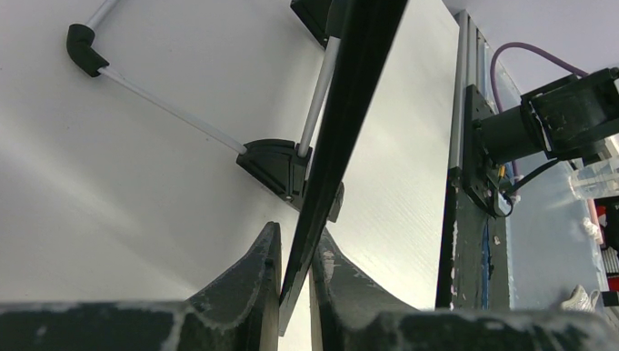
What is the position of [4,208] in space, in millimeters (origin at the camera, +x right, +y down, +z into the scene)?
(-117, 13, 146)

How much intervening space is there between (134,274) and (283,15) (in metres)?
0.23

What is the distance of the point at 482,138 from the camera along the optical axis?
48.6 centimetres

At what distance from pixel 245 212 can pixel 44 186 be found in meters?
0.10

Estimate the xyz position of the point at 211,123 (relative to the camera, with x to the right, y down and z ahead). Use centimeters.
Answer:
(-5.7, -3.1, 22.9)

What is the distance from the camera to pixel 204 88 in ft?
0.77

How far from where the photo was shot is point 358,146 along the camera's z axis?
329 mm

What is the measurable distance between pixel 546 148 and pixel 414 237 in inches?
8.53

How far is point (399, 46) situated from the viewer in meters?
0.45

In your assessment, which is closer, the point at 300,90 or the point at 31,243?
the point at 31,243

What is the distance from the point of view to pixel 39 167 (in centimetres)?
15.9

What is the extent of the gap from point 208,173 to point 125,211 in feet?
0.17

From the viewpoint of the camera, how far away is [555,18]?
2.200ft

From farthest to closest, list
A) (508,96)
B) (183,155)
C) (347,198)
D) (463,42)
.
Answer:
(508,96), (463,42), (347,198), (183,155)

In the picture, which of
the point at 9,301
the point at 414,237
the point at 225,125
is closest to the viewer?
the point at 9,301

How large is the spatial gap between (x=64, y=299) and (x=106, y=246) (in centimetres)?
2.6

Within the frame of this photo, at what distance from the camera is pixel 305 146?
0.26 metres

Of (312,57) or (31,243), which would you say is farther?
(312,57)

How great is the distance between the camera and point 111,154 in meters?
0.18

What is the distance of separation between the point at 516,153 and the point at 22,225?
484mm

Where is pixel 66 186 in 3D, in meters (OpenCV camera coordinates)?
(-0.103, 0.005, 0.164)

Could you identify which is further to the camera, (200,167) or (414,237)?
(414,237)

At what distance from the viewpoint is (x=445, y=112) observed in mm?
486
